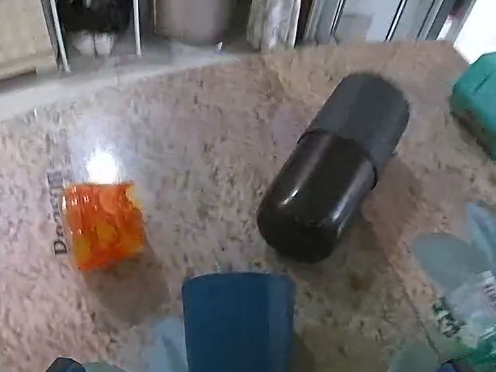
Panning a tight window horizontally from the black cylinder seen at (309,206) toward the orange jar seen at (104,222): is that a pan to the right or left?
left
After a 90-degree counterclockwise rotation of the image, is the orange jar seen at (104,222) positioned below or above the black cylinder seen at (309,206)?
below
